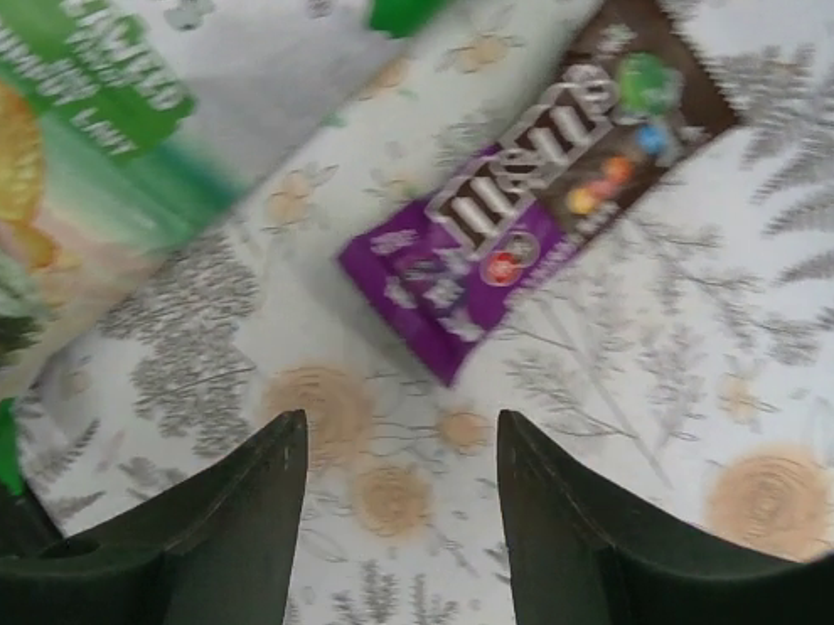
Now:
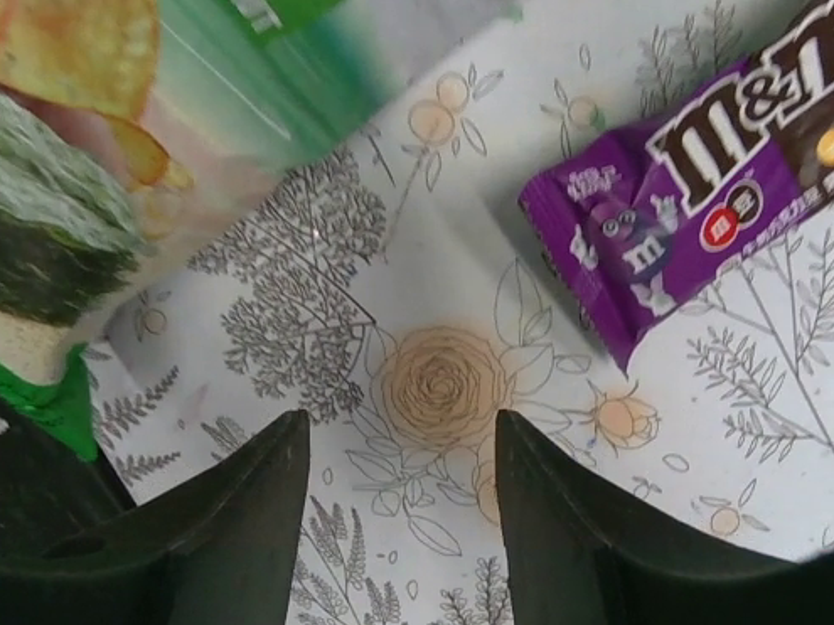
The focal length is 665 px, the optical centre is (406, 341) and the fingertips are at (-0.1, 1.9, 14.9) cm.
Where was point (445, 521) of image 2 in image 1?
[328, 531]
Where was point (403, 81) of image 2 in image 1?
[249, 179]
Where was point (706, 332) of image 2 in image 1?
[517, 353]
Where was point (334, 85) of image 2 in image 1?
[185, 187]
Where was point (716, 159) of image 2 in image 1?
[487, 217]
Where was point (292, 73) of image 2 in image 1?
[150, 182]
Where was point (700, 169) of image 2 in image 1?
[471, 225]
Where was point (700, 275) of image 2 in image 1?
[495, 307]
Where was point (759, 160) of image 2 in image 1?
[526, 216]
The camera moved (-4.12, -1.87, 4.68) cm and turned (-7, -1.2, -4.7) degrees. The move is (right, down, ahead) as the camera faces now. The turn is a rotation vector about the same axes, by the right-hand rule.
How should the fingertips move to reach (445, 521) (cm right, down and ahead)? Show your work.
Match in image 1: (328, 531)
Lens distortion: small
Corrected for the turn = (328, 531) rotated by (7, 1.2, 4.7) degrees = (332, 439)
Parallax in x = 332 − 445 = -113 px
Pixels from centre = 332 − 406 = -74 px
Depth = (focal length × move right − pixels from centre × move ahead) / parallax = (665 × (-4.12) − (-74) × 4.68) / (-113) = (-2739.8 − (-346.32)) / (-113) = -2393.48 / (-113) = 21.2 cm
Right of the camera = (x − centre x) × depth / focal length = (445 − 406) × 21.2 / 665 = 1.2 cm
Down from the camera = (y − centre y) × depth / focal length = (521 − 341) × 21.2 / 665 = 5.7 cm
From the fingertips = (right, down, depth) − fingertips = (1.2, 5.7, 21.2) − (-0.1, 1.9, 14.9) = (1.3, 3.8, 6.3) cm
Is that point where the fingertips would close? no
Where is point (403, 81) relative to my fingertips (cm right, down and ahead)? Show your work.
Match in image 1: (249, 179)
Lens distortion: small
Corrected for the turn = (249, 179) rotated by (7, 1.2, 4.7) degrees = (275, 78)
Parallax in x = 275 − 403 = -128 px
Pixels from centre = 275 − 406 = -131 px
Depth = (focal length × move right − pixels from centre × move ahead) / parallax = (665 × (-4.12) − (-131) × 4.68) / (-128) = (-2739.8 − (-613.08)) / (-128) = -2126.72 / (-128) = 16.6 cm
Right of the camera = (x − centre x) × depth / focal length = (403 − 406) × 16.6 / 665 = -0.1 cm
Down from the camera = (y − centre y) × depth / focal length = (81 − 341) × 16.6 / 665 = -6.5 cm
From the fingertips = (right, down, depth) − fingertips = (-0.1, -6.5, 16.6) − (-0.1, 1.9, 14.9) = (0.0, -8.4, 1.7) cm
Is that point where the fingertips would close? no
